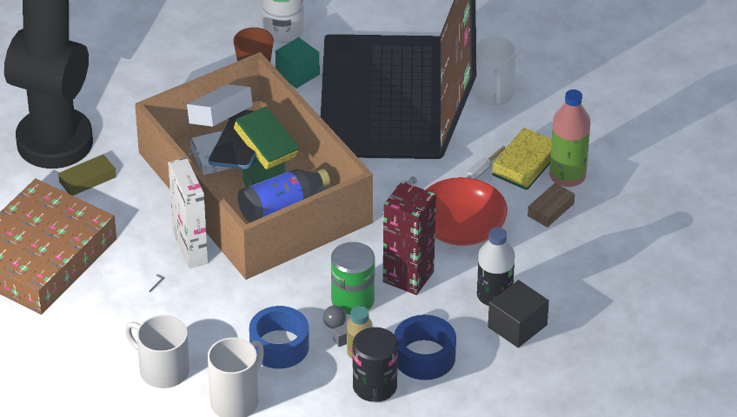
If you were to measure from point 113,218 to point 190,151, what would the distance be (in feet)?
0.860

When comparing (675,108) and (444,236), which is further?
(675,108)

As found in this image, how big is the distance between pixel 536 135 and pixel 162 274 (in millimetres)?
735

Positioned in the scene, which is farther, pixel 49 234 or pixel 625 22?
pixel 625 22

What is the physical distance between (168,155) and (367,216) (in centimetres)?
36.8

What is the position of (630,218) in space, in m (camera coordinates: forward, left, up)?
(4.780, -0.463, -0.018)

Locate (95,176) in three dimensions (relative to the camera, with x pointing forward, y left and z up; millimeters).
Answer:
(4819, 487, 57)

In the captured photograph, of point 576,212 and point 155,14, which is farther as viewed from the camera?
point 155,14

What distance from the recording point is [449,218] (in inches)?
187.92

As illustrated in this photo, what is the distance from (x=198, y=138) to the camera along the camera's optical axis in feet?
16.012

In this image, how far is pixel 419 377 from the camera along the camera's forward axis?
4.502m

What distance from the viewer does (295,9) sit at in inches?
199.36

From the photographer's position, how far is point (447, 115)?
4.882 meters

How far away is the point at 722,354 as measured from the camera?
4548 millimetres

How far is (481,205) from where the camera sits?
15.709ft

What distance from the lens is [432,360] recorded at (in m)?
4.474

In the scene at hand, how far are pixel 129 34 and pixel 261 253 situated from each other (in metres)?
0.687
